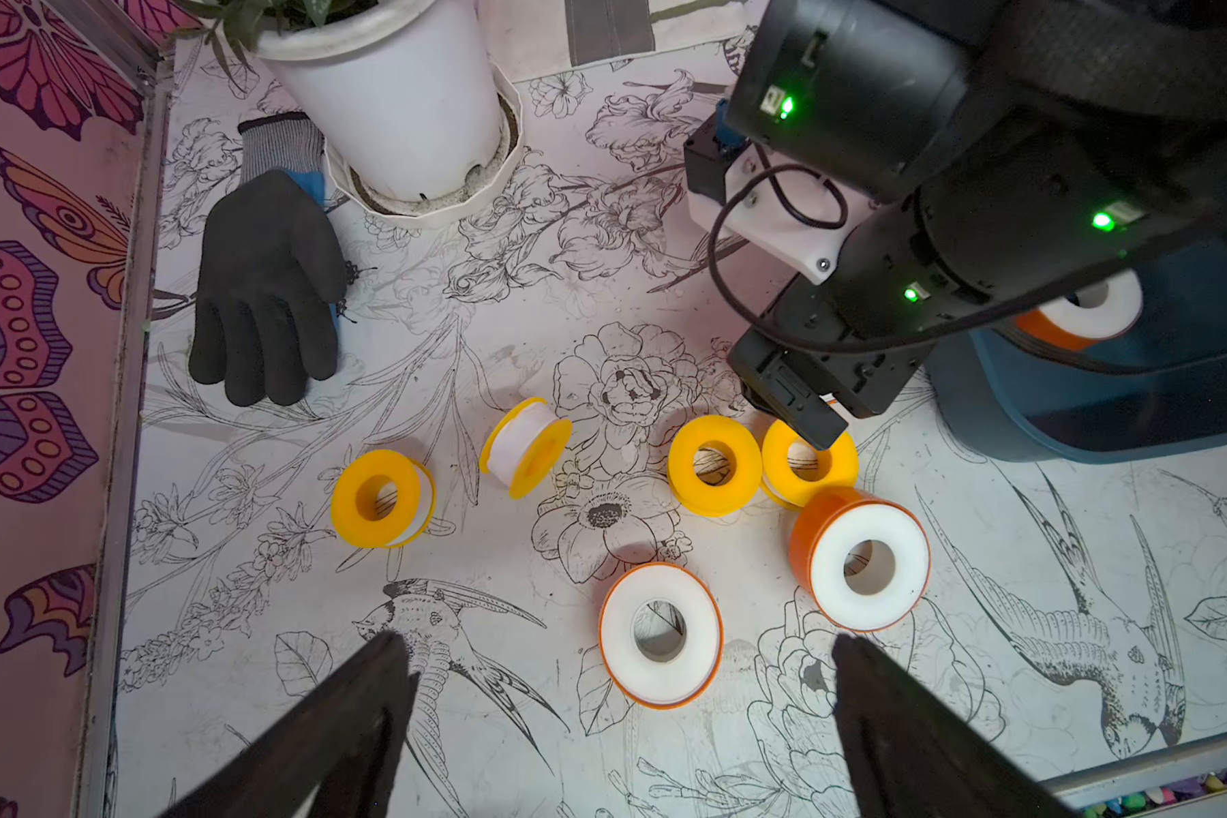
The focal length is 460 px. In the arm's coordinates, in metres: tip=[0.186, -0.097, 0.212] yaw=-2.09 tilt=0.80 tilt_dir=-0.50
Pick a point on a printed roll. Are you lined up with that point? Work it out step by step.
Printed roll: at (1070, 325)
Where the gripper would land, going straight down: (634, 600)
Gap right in the picture ~ 0.284 m
Gap up in the picture ~ 0.153 m
Picture right, in the arm's axes = (cos(yaw), sin(yaw)) = (cos(-2.09), sin(-2.09)) = (-0.496, -0.868)
Picture up, in the arm's axes = (-sin(yaw), cos(yaw)) = (0.868, -0.496)
Move = gap right * picture right + gap up * picture up = 0.284 * (-0.496, -0.868) + 0.153 * (0.868, -0.496) = (-0.008, -0.322) m
Target = tip + move = (0.186, -0.097) + (-0.008, -0.322) = (0.178, -0.419) m
Length of the move = sqrt((-0.008)**2 + (-0.322)**2) = 0.322 m
Lined up (within 0.02 m)? 0.322 >= 0.02, so no
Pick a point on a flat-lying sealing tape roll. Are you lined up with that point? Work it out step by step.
Flat-lying sealing tape roll: at (370, 529)
Where the gripper would land, going straight down: (634, 600)
Gap right in the picture ~ -0.164 m
Gap up in the picture ~ 0.040 m
Picture right, in the arm's axes = (cos(yaw), sin(yaw)) = (cos(-2.09), sin(-2.09)) = (-0.496, -0.868)
Picture up, in the arm's axes = (-sin(yaw), cos(yaw)) = (0.868, -0.496)
Move = gap right * picture right + gap up * picture up = -0.164 * (-0.496, -0.868) + 0.040 * (0.868, -0.496) = (0.116, 0.123) m
Target = tip + move = (0.186, -0.097) + (0.116, 0.123) = (0.302, 0.026) m
Length of the move = sqrt(0.116**2 + 0.123**2) = 0.169 m
Lined up (within 0.02 m)? 0.169 >= 0.02, so no
